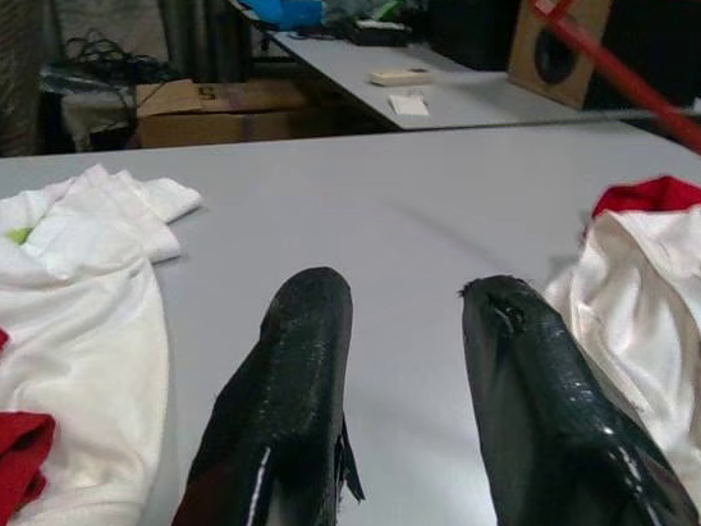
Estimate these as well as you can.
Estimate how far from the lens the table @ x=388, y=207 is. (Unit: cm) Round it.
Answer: Roughly 51 centimetres from the viewpoint.
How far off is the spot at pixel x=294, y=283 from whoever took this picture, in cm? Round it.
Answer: Its depth is about 9 centimetres.
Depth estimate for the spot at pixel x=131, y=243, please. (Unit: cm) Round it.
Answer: Depth: 40 centimetres.
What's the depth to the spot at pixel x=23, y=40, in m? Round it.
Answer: Around 1.08 metres.
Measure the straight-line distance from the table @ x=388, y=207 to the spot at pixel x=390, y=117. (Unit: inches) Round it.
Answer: I'd say 12 inches.
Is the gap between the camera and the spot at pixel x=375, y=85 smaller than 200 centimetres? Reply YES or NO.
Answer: YES
